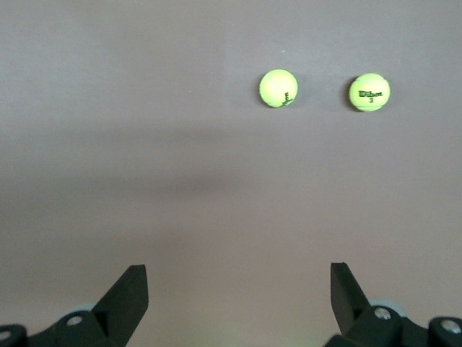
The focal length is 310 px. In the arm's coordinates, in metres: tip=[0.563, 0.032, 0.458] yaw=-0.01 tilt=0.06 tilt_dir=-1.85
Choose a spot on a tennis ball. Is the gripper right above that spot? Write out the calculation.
Tennis ball: at (278, 85)
Spot straight below the gripper: (255, 145)
Gap right in the image ≈ 0.043 m
Gap up in the image ≈ 0.112 m
Image right, in the arm's axes = (cos(yaw), sin(yaw)) = (cos(-0.01), sin(-0.01)) = (1.000, -0.010)
Image up, in the arm's axes = (-sin(yaw), cos(yaw)) = (0.010, 1.000)
Move = gap right × image right + gap up × image up = 0.043 × (1.000, -0.010) + 0.112 × (0.010, 1.000) = (0.044, 0.112) m
Target = tip + move = (0.563, 0.032) + (0.044, 0.112) = (0.607, 0.144) m
Length of the move = √(0.044² + 0.112²) = 0.120 m
Lined up (within 0.02 m)? 0.120 ≥ 0.02, so no
